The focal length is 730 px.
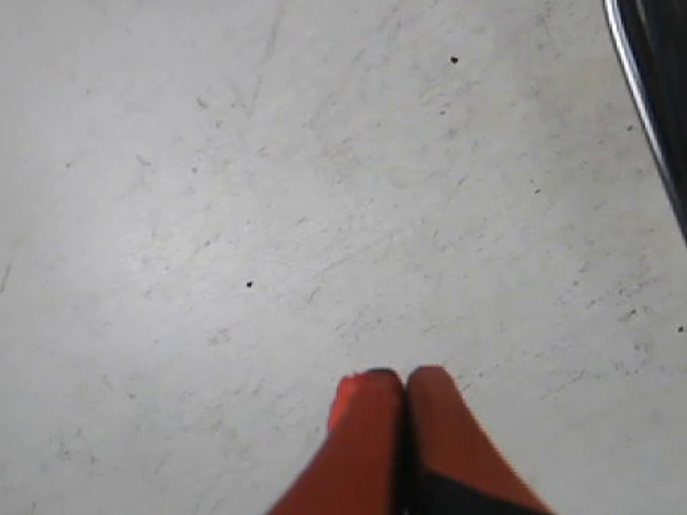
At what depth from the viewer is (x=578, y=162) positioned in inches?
7.53

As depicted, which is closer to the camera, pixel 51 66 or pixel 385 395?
pixel 385 395

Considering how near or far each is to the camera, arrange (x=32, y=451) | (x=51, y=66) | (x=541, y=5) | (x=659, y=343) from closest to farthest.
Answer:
(x=541, y=5)
(x=659, y=343)
(x=51, y=66)
(x=32, y=451)

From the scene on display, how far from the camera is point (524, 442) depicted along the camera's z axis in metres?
0.226

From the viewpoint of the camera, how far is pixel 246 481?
26.4cm

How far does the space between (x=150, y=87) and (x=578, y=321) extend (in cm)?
14.1

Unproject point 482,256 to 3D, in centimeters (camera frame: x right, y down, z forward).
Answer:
(4.0, 0.0, 20.8)

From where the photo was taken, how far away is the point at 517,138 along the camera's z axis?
194 mm

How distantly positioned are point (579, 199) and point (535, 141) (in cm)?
2.0

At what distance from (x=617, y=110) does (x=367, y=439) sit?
128 mm

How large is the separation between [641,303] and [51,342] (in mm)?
195

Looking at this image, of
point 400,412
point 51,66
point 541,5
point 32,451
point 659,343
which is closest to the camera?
point 400,412

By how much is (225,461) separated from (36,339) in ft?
0.256

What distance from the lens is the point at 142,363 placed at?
10.15 inches

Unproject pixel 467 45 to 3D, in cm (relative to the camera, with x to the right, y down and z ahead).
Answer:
(3.2, -5.5, 18.9)

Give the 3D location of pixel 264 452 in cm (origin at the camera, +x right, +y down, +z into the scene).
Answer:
(-2.7, 6.6, 25.7)

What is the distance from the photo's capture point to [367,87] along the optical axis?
20.1 centimetres

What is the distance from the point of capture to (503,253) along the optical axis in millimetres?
206

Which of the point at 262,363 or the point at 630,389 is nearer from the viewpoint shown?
the point at 630,389

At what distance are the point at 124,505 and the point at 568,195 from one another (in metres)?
0.198

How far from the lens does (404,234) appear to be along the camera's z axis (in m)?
0.213

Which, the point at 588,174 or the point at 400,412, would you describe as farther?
the point at 588,174

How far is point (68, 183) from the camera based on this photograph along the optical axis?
0.240 m
